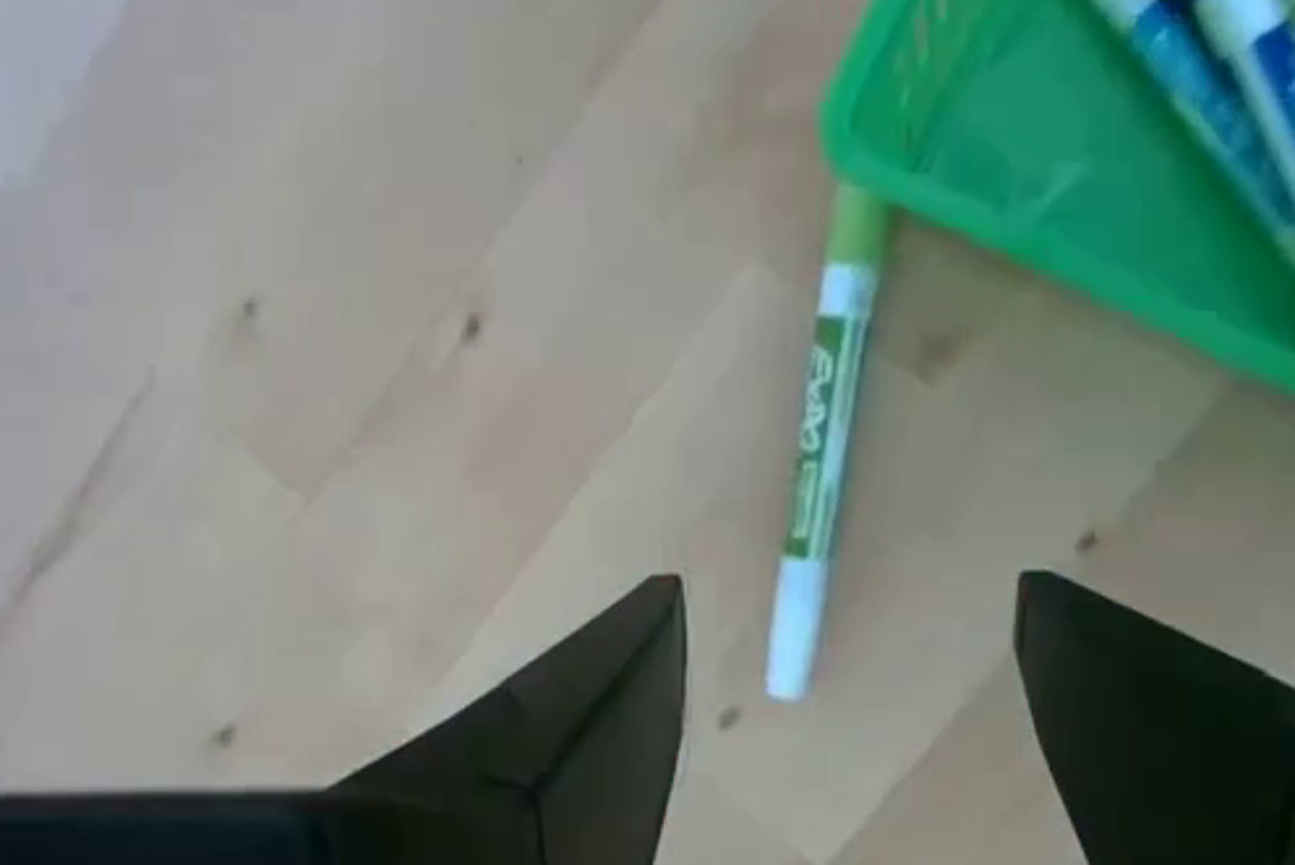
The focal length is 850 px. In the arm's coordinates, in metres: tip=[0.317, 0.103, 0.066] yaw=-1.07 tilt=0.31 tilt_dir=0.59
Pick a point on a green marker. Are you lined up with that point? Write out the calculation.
Green marker: at (795, 628)
Where the gripper would land: (825, 538)
Error right in the image ≈ -0.006 m
Error up in the image ≈ -0.019 m
Image right, in the arm's axes = (cos(yaw), sin(yaw)) = (cos(-1.07), sin(-1.07)) = (0.480, -0.877)
Image up, in the arm's axes = (-sin(yaw), cos(yaw)) = (0.877, 0.480)
Move = error right × image right + error up × image up = -0.006 × (0.480, -0.877) + (-0.019) × (0.877, 0.480) = (-0.020, -0.004) m
New position = tip + move = (0.317, 0.103) + (-0.020, -0.004) = (0.297, 0.099) m
Length of the move = √((-0.020)² + (-0.004)²) = 0.02040 m
Lined up (within 0.02 m)? 0.02040 ≥ 0.02, so no
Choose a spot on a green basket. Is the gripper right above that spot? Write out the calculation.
Green basket: at (998, 121)
Where the gripper would land: (825, 538)
Error right in the image ≈ 0.034 m
Error up in the image ≈ 0.082 m
Image right, in the arm's axes = (cos(yaw), sin(yaw)) = (cos(-1.07), sin(-1.07)) = (0.480, -0.877)
Image up, in the arm's axes = (-sin(yaw), cos(yaw)) = (0.877, 0.480)
Move = error right × image right + error up × image up = 0.034 × (0.480, -0.877) + 0.082 × (0.877, 0.480) = (0.088, 0.010) m
New position = tip + move = (0.317, 0.103) + (0.088, 0.010) = (0.405, 0.113) m
Length of the move = √(0.088² + 0.010²) = 0.089 m
Lined up (within 0.02 m)? 0.089 ≥ 0.02, so no
